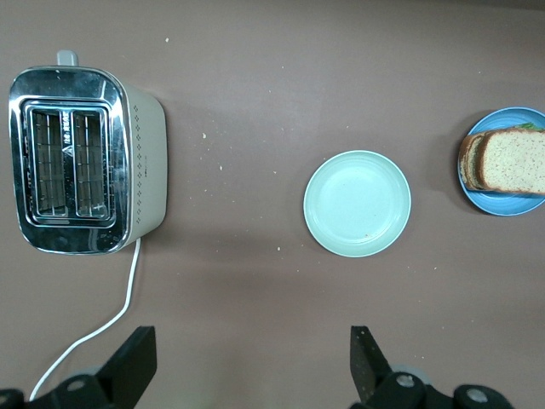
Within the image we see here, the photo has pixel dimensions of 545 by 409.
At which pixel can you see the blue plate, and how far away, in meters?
[502,202], 0.620 meters

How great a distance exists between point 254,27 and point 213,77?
11.2 centimetres

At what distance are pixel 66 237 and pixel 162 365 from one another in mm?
365

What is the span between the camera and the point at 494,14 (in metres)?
0.584

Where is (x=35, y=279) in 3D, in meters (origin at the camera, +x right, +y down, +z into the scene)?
(-0.466, 0.139, 0.634)

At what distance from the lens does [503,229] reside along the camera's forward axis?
63.9 cm

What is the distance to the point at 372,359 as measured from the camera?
0.390 ft

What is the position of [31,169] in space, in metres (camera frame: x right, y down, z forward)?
(-0.318, -0.051, 0.425)

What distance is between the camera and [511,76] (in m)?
0.599

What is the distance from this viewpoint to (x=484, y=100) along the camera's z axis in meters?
0.604

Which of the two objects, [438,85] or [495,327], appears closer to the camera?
[438,85]

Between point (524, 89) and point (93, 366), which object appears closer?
point (524, 89)

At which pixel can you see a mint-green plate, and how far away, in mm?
(358, 202), 617 mm

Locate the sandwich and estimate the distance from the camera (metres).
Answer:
(507, 161), 0.555 metres

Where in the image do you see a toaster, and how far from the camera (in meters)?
(85,163), 0.442 meters

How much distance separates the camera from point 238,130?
0.602 meters

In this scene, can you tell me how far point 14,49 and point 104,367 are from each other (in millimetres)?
688

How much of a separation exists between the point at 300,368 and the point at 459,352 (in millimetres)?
331

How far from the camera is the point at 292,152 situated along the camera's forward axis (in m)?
0.610

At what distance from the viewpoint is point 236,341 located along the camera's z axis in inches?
26.04
